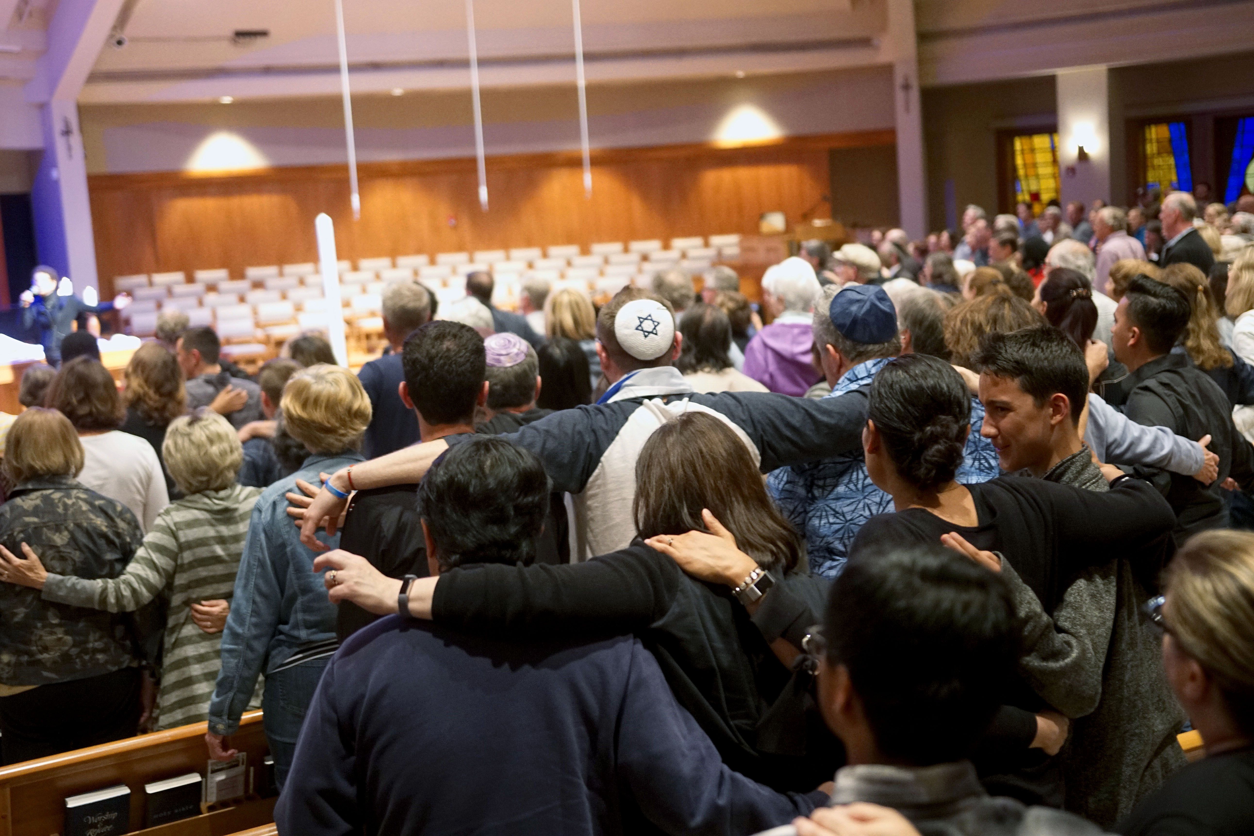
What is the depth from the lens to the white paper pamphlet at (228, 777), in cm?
307.0
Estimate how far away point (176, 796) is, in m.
3.023
